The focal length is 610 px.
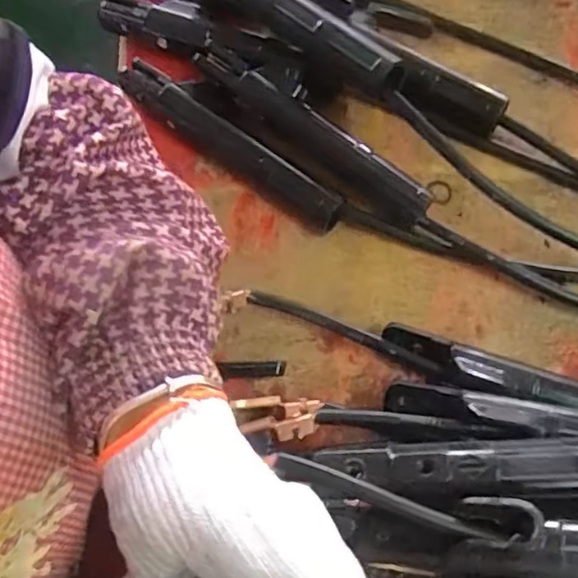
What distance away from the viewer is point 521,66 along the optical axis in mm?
461

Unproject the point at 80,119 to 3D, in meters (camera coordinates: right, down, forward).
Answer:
(-0.101, -0.082, 0.295)

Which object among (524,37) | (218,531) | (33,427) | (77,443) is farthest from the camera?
(524,37)

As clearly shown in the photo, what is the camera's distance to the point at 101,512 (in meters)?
0.36

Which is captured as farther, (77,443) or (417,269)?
(417,269)

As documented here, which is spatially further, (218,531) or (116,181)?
(116,181)

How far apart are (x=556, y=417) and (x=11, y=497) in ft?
0.88

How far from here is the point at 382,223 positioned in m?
0.41

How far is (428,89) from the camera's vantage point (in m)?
0.43

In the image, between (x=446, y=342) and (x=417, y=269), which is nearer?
(x=446, y=342)

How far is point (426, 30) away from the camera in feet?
1.56

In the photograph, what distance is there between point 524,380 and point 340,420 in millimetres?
112

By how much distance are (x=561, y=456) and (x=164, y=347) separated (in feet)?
0.66

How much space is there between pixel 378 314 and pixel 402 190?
8.3 cm

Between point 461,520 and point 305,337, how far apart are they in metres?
0.15

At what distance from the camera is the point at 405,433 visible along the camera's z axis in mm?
337

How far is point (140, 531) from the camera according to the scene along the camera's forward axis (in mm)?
215

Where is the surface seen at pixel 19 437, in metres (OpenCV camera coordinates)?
(-0.106, 0.058, 0.241)

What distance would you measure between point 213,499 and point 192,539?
15 millimetres

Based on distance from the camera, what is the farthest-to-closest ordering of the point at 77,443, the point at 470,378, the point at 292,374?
the point at 292,374 > the point at 470,378 > the point at 77,443

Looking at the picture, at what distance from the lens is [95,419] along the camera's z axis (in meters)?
0.24

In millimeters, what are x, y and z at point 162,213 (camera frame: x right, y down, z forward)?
(-62, -37, 301)

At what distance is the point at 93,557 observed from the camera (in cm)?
36.2
